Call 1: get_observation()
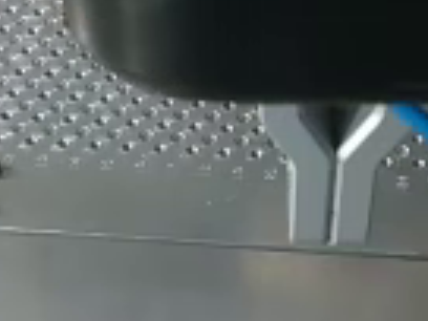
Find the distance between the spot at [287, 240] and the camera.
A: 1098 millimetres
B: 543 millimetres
B: 543 millimetres
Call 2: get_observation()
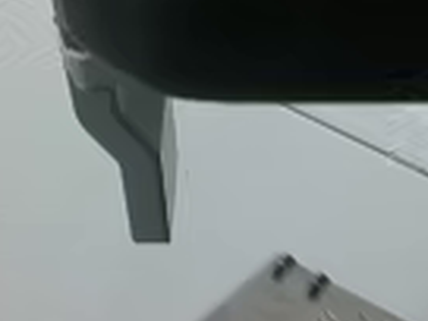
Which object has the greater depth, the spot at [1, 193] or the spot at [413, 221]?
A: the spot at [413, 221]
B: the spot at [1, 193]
B: the spot at [1, 193]
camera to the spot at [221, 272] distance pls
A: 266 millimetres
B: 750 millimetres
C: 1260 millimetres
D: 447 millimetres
C: 1260 millimetres
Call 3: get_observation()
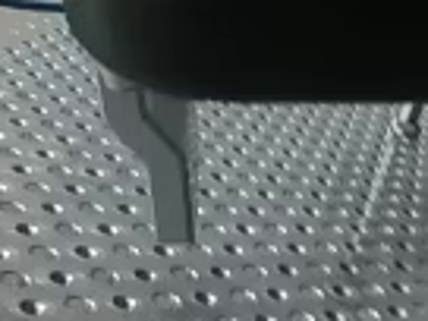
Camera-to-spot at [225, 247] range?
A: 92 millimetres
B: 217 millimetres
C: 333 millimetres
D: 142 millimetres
C: 333 millimetres
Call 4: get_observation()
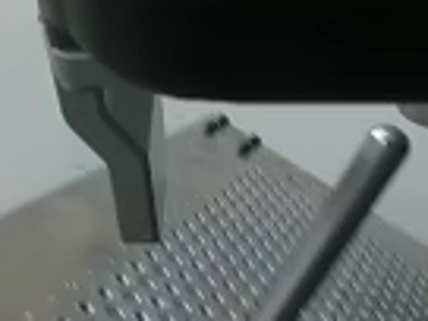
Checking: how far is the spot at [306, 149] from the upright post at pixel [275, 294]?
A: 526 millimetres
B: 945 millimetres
B: 945 millimetres
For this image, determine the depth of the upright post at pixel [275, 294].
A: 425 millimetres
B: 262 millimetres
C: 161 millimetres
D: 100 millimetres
B: 262 millimetres
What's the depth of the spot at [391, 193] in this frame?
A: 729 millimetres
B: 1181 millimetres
B: 1181 millimetres
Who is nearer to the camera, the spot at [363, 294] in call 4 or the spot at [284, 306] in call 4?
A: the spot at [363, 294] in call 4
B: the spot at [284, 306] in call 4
B: the spot at [284, 306] in call 4
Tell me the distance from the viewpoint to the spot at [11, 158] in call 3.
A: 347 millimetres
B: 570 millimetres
A: 347 millimetres
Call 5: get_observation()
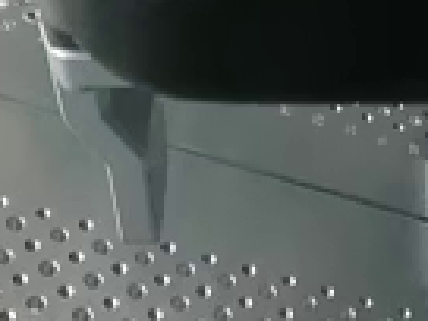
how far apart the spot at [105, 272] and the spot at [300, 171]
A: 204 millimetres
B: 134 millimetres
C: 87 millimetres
B: 134 millimetres
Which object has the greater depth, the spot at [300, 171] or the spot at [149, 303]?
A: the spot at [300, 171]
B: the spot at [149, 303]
A: the spot at [300, 171]
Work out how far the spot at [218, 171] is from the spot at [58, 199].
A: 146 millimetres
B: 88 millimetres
B: 88 millimetres
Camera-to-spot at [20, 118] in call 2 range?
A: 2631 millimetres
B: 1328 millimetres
B: 1328 millimetres
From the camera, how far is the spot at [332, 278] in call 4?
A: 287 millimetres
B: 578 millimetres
B: 578 millimetres
